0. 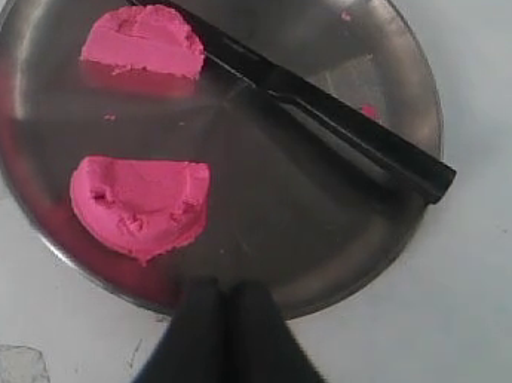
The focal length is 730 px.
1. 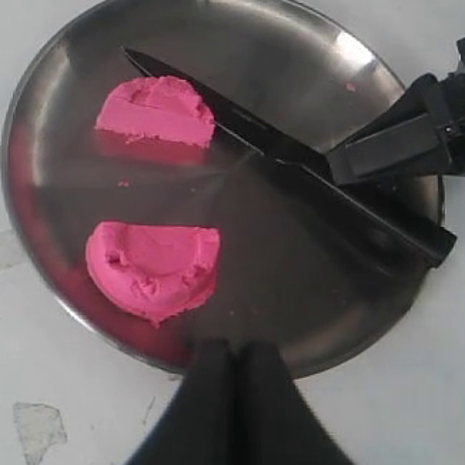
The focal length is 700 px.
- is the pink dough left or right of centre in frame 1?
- Left.
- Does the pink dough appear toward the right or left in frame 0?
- Left.
